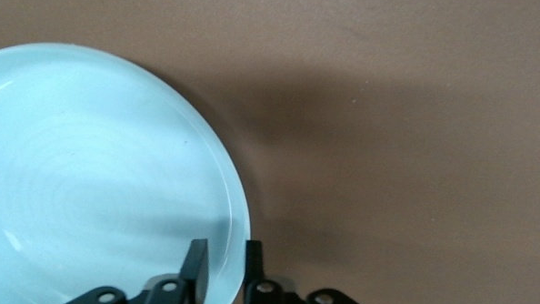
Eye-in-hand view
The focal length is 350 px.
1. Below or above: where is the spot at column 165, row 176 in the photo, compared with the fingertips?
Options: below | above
above
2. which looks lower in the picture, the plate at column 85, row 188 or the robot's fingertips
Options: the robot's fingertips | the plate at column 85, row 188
the robot's fingertips
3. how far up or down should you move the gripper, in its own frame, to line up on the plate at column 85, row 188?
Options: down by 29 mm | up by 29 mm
up by 29 mm
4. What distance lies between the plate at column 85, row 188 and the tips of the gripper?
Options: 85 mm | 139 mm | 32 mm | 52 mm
85 mm
